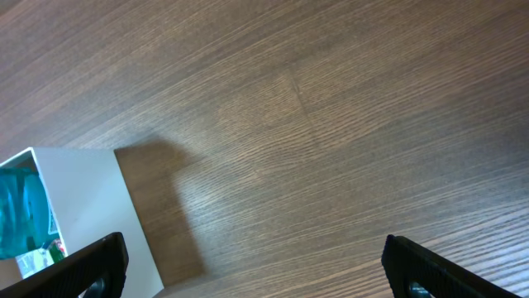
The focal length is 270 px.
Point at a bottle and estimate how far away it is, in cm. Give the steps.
Pixel: (28, 230)
Endpoints: (29, 169), (29, 250)
Size in pixels = 250 − 169 = 81 px
Actual size ≈ 7.2 cm
Depth = focal length × actual size ÷ size in pixels = 270 × 7.2 ÷ 81 = 24.0 cm
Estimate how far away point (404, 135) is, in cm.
27.1
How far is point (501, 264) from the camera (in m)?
0.25
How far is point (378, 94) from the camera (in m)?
0.28
